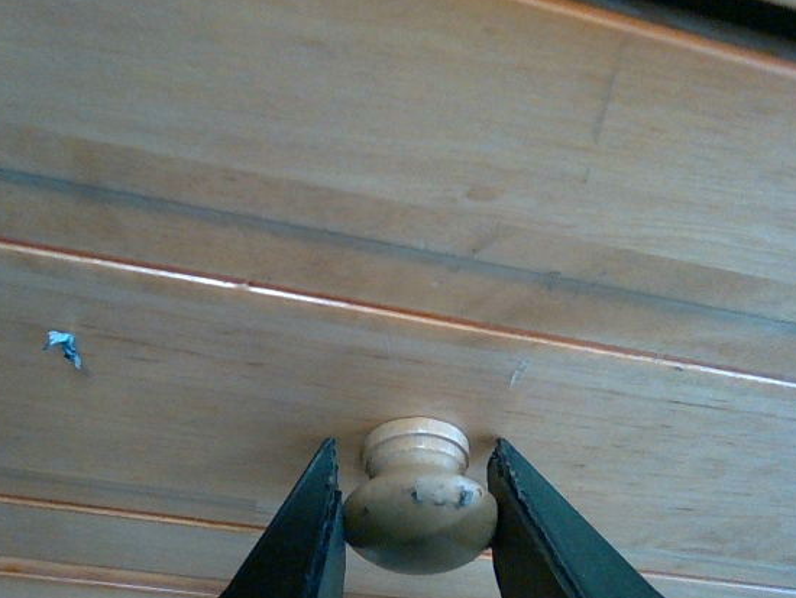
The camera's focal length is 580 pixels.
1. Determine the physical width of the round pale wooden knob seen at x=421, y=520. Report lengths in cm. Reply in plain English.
Roughly 2.0 cm.
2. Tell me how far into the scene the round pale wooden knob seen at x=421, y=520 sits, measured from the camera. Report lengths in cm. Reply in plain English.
8.3 cm from the camera.
